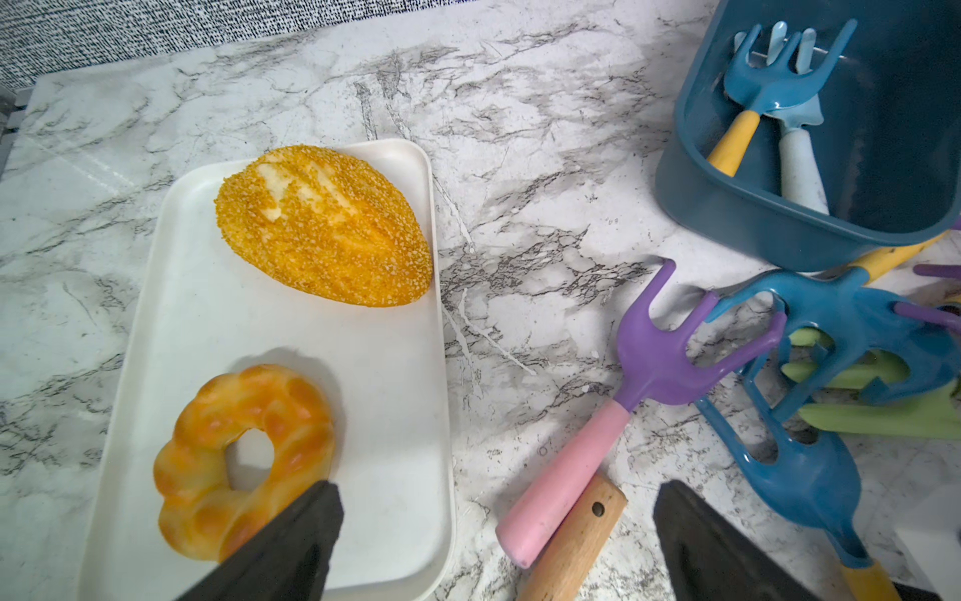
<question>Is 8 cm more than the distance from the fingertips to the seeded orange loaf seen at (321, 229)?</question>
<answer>no</answer>
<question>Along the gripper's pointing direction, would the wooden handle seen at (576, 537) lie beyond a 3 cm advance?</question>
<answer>yes</answer>
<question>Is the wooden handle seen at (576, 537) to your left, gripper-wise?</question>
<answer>no</answer>
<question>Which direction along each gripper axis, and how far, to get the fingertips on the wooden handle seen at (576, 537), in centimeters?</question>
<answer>right: 4.6 cm, down: 9.8 cm, forward: 4.7 cm</answer>
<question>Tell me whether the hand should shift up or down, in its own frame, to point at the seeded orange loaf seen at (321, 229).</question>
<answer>up</answer>
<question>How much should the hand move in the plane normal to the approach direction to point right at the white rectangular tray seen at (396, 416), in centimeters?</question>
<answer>left: 6.2 cm, down: 7.2 cm</answer>
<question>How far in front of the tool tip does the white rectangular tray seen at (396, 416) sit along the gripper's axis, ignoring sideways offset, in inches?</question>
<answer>about 4.1 in</answer>
